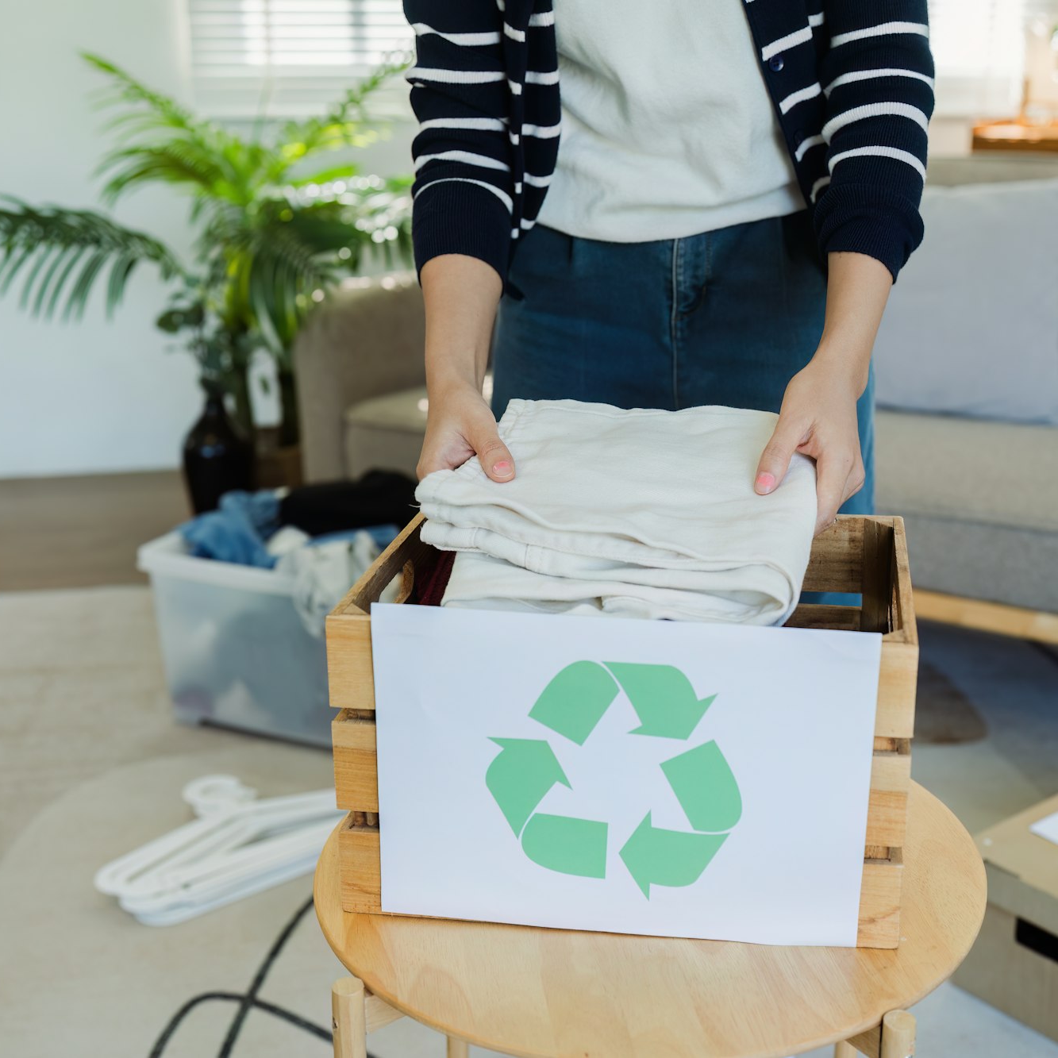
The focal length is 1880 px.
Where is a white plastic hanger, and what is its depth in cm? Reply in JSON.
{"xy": [221, 852], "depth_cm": 215.0}
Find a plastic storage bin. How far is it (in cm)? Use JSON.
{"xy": [236, 645], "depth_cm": 248.2}
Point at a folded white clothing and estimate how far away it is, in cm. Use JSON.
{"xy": [625, 515], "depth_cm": 130.1}
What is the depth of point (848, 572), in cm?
146.2
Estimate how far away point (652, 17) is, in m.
1.494
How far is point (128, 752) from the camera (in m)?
2.494
